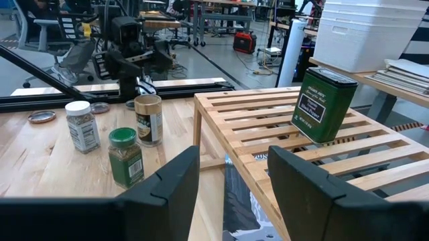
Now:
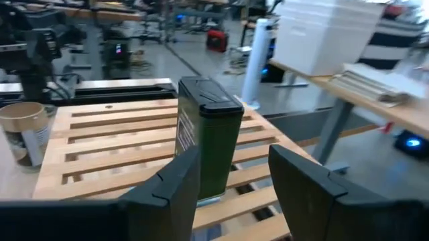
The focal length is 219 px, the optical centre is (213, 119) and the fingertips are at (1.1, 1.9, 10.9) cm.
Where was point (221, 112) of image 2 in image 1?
[346, 85]
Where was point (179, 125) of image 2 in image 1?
[302, 98]
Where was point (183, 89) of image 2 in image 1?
[313, 74]
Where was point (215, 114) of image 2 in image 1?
[344, 87]
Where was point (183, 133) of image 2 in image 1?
[306, 103]
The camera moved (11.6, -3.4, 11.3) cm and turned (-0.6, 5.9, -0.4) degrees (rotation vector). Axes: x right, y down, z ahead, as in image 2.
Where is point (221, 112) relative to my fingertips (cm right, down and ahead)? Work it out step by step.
In image 1: (346, 85)
Lens distortion: small
Corrected for the turn = (346, 85) rotated by (0.6, -5.9, 0.4) degrees = (317, 85)
Disparity in x = 317 - 221 = 96 px
Pixels from centre = 317 - 213 = 104 px
Depth = (focal length · move right - pixels from centre · move ahead) / disparity = (219 · 11.6 - 104 · 11.3) / 96 = (2540.4 - 1175.2) / 96 = 1365.2 / 96 = 14.2 cm
Right of the camera = (x - centre x) · depth / focal length = (221 - 213) · 14.2 / 219 = 0.5 cm
Down from the camera = (y - centre y) · depth / focal length = (112 - 119) · 14.2 / 219 = -0.5 cm
Offset = (right, down, depth) - fingertips = (0.5, -0.5, 14.2) - (1.1, 1.9, 10.9) = (-0.6, -2.4, 3.3) cm
Would the fingertips close on that exact spot? no
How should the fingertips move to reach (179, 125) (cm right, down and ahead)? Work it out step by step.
In image 1: (302, 98)
Lens distortion: small
Corrected for the turn = (302, 98) rotated by (0.6, -5.9, 0.4) degrees = (277, 97)
Disparity in x = 277 - 179 = 98 px
Pixels from centre = 277 - 213 = 64 px
Depth = (focal length · move right - pixels from centre · move ahead) / disparity = (219 · 11.6 - 64 · 11.3) / 98 = (2540.4 - 723.2) / 98 = 1817.2 / 98 = 18.5 cm
Right of the camera = (x - centre x) · depth / focal length = (179 - 213) · 18.5 / 219 = -2.9 cm
Down from the camera = (y - centre y) · depth / focal length = (125 - 119) · 18.5 / 219 = 0.5 cm
Offset = (right, down, depth) - fingertips = (-2.9, 0.5, 18.5) - (1.1, 1.9, 10.9) = (-4.0, -1.4, 7.6) cm
Would the fingertips close on that exact spot? no
